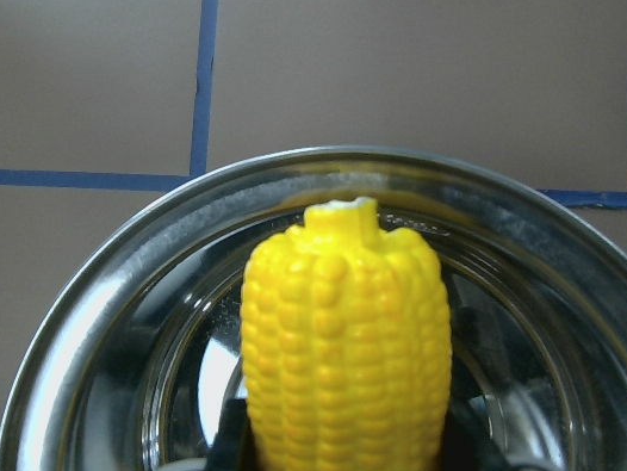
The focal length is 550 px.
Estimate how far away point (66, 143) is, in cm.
33.9
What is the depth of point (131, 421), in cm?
23.1
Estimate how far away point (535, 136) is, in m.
0.299
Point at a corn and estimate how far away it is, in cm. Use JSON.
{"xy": [345, 310], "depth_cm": 13.0}
